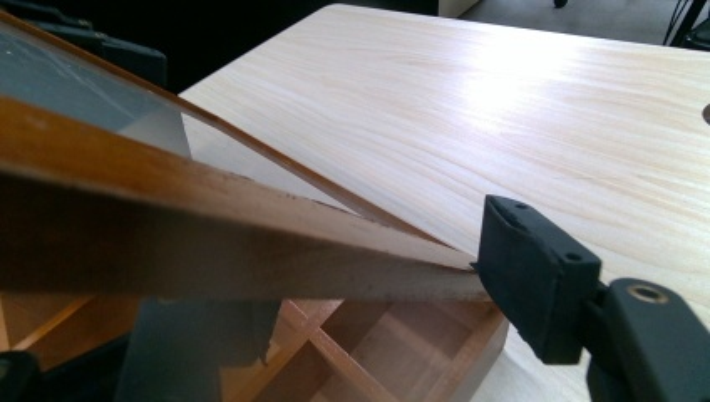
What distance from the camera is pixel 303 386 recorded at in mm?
188

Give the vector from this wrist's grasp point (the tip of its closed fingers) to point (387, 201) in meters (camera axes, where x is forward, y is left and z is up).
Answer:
(0.174, -0.017, 0.006)

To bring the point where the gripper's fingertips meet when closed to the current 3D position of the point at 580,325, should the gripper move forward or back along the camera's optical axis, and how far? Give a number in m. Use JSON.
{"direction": "back", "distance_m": 0.046}

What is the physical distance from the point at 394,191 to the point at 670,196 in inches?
7.18

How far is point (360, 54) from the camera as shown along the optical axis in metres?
0.466

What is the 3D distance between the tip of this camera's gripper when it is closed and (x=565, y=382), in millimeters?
144

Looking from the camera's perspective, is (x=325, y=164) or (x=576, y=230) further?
(x=325, y=164)

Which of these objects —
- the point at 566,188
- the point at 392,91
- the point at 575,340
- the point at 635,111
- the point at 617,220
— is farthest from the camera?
the point at 392,91

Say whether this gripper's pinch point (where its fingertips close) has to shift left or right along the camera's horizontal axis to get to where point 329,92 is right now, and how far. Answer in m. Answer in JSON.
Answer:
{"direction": "left", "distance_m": 0.038}

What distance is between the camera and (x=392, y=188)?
0.295m

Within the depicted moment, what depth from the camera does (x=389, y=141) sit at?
1.103ft

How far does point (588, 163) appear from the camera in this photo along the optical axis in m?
0.267

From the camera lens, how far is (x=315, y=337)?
6.97 inches

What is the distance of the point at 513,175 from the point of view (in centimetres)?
27.7

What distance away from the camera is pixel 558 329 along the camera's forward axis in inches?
2.69

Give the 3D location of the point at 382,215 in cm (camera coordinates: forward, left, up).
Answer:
(22.0, -1.7, -0.9)

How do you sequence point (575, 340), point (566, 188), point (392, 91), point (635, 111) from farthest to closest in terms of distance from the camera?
point (392, 91) → point (635, 111) → point (566, 188) → point (575, 340)

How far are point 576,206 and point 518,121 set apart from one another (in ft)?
0.334

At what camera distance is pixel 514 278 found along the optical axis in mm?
79

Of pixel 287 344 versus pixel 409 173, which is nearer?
pixel 287 344

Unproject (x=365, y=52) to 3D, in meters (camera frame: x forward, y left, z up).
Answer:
(0.467, -0.015, 0.190)

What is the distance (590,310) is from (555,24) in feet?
6.648

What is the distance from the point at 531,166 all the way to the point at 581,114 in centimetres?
7.6

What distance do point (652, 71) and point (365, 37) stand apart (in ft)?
1.063

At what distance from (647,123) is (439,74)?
0.193m

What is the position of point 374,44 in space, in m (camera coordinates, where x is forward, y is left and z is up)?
(0.477, -0.026, 0.205)
